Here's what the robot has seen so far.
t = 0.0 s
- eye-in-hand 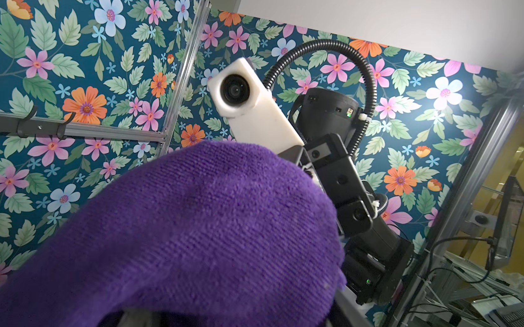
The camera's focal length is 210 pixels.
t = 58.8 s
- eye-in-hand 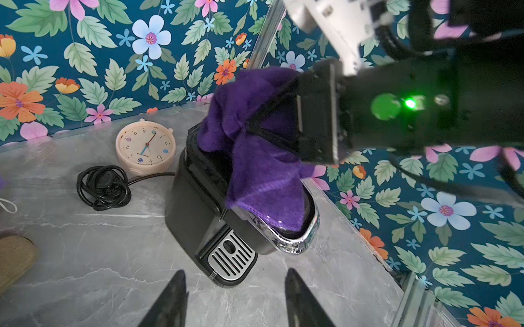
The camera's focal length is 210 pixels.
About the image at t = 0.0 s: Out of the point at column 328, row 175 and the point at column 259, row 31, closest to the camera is the point at column 328, row 175.
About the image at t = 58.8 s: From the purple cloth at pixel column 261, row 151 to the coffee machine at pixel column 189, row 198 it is 16.5 centimetres.
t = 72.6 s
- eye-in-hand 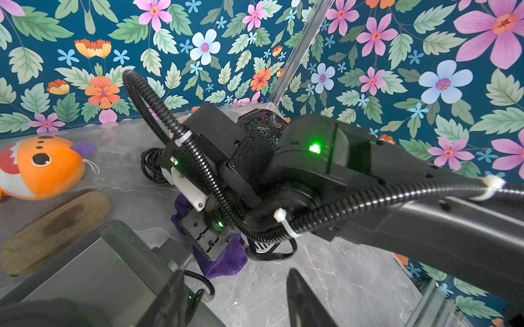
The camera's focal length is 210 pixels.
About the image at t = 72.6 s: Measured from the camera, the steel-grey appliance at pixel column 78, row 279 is 12.9 centimetres away.
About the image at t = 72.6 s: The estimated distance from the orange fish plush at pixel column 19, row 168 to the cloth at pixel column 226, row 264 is 35.5 centimetres.
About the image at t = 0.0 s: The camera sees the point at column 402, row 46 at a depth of 74.0 centimetres.
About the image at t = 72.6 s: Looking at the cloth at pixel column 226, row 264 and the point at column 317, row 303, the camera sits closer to the point at column 317, row 303.
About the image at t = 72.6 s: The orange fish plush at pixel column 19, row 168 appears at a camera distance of 29.2 centimetres.
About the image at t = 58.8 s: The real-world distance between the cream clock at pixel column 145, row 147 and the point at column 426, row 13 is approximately 47.7 centimetres.
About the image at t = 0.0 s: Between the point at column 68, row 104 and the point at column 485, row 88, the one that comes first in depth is the point at column 68, row 104.
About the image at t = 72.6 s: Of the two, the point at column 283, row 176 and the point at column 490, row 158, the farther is the point at column 490, row 158.
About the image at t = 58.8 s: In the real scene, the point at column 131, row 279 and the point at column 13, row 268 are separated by 15.7 centimetres, point to point.
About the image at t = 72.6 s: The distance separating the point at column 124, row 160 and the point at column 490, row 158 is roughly 81.1 centimetres.
